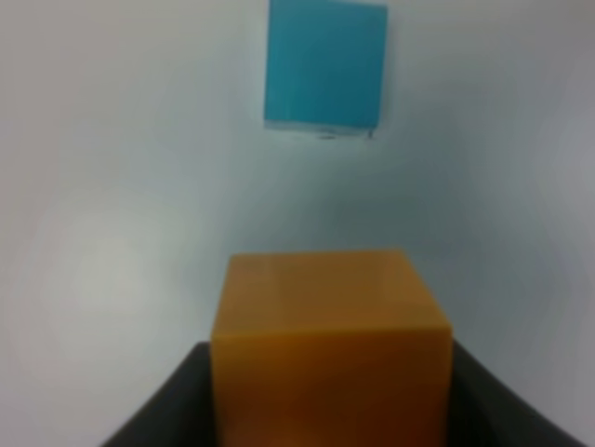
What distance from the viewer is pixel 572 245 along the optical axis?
0.25 meters

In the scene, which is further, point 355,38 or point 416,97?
point 416,97

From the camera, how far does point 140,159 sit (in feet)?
0.76

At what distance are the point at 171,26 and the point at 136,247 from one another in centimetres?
9.0

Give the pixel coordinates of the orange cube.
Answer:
(330, 345)

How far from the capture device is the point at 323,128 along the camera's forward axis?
21.6 centimetres

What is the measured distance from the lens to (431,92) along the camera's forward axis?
23.8 cm

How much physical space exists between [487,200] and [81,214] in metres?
0.17

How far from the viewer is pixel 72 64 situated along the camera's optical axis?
0.736 ft

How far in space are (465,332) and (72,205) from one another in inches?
6.83

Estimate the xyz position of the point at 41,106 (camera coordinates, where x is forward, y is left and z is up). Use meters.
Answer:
(0.225, 0.101, 0.046)

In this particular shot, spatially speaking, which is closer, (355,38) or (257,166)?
(355,38)

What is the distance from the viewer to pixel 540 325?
0.25 m

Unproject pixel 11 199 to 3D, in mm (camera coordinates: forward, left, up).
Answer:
(227, 114, 10)

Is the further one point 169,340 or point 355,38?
point 169,340

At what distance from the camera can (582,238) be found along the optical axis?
9.82 inches

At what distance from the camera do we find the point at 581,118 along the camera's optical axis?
24.5 cm

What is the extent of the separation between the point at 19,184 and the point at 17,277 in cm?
3.7
